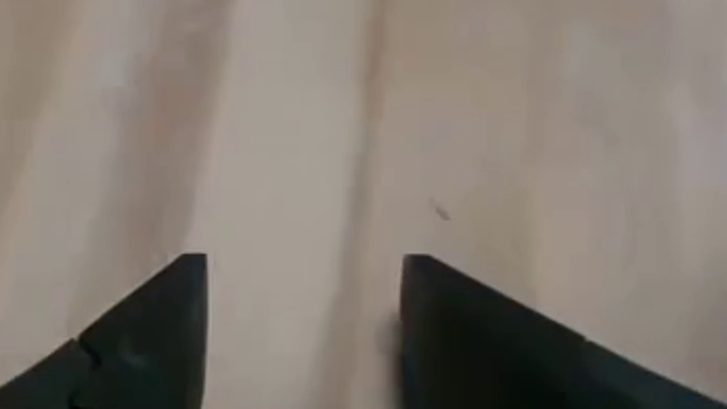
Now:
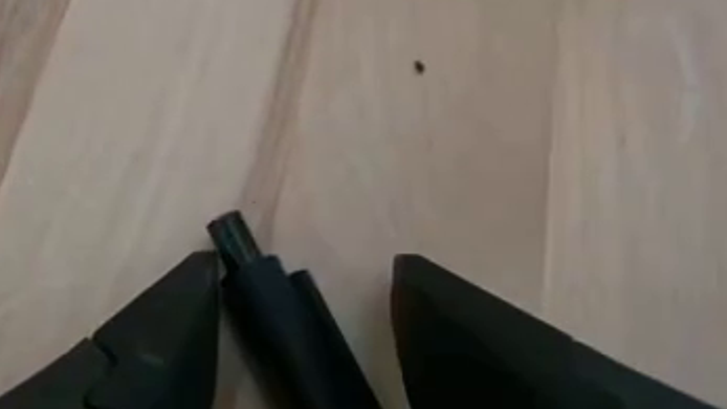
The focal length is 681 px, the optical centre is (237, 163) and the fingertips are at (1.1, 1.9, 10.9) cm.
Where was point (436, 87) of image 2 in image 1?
[453, 226]
